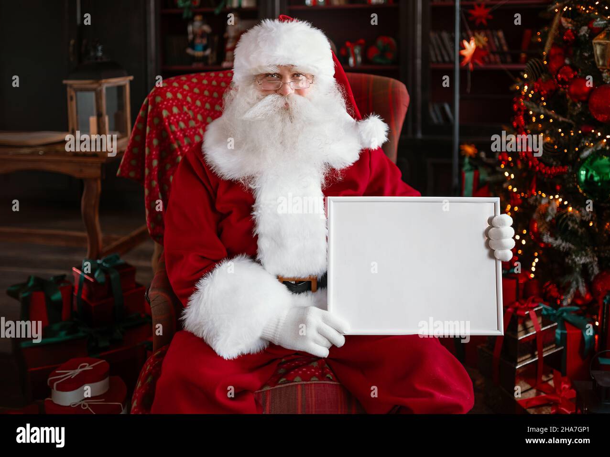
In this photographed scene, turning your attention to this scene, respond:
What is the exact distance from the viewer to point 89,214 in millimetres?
3520

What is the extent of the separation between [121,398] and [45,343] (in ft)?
1.36

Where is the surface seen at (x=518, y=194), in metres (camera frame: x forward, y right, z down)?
(2.80, 0.97, -0.16)

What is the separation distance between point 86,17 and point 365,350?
4117 mm

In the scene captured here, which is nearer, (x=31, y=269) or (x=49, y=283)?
(x=49, y=283)

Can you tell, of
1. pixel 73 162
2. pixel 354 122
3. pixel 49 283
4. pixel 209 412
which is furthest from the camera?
pixel 73 162

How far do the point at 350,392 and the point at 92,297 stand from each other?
1.23 m

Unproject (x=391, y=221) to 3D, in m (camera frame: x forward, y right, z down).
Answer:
(1.58, 0.22, -0.02)

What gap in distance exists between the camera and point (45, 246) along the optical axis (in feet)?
14.1

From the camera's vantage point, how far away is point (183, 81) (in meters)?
2.32

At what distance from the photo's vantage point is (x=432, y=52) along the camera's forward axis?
4.31 m

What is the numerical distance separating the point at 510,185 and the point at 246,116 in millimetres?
1487

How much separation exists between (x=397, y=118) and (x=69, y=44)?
11.7ft

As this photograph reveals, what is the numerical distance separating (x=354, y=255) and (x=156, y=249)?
1370 mm

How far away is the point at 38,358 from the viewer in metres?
2.14

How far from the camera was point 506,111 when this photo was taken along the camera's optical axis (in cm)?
461

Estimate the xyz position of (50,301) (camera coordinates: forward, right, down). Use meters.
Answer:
(2.40, -0.99, 0.28)

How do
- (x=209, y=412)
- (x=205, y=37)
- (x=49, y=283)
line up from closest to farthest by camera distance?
1. (x=209, y=412)
2. (x=49, y=283)
3. (x=205, y=37)

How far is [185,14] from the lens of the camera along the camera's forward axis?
4611mm

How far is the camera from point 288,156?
182 cm

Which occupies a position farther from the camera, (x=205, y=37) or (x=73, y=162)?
(x=205, y=37)

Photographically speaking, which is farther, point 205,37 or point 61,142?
point 205,37
